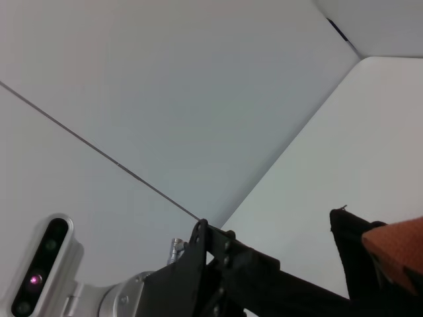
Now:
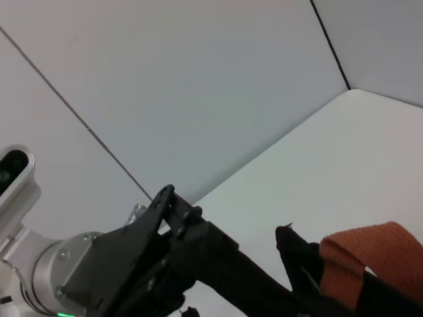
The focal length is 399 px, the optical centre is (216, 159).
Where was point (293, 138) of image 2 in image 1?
[316, 122]
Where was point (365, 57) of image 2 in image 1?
[368, 24]
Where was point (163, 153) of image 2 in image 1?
[192, 169]
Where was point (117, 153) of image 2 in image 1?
[149, 180]
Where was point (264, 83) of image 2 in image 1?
[273, 76]
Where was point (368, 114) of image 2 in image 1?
[386, 80]
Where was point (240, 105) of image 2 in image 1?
[255, 104]
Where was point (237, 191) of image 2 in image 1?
[273, 188]
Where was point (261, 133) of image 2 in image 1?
[283, 125]
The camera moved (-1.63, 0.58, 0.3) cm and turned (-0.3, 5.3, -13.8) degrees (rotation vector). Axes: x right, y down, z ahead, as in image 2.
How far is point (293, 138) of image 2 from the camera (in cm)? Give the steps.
Match in image 1: (316, 122)
Lens distortion: small
With the camera's turn undone = (316, 122) rotated by (0.3, -5.3, 13.8) degrees = (284, 141)
Shift in x = 284 - 293 = -9 px, too small to triangulate
Depth ≈ 68.5 cm
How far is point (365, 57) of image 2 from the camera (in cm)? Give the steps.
Match in image 1: (368, 24)
Lens distortion: small
With the camera's turn undone = (368, 24) rotated by (0.3, -5.3, 13.8) degrees = (354, 61)
Shift in x = 354 - 365 = -11 px
Pixels from centre = 354 - 216 = 138 px
Depth = (focal length · move right - pixels from centre · move ahead) / shift = (399 · (-1.63) - 138 · 0.3) / (-11) = (-650.37 - 41.4) / (-11) = -691.77 / (-11) = 62.9 cm
